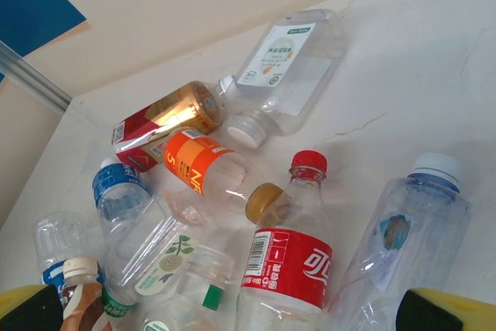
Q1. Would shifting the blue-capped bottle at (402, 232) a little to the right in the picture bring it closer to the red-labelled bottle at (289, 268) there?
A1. no

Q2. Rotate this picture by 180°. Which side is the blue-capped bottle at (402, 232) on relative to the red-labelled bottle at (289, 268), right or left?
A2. left

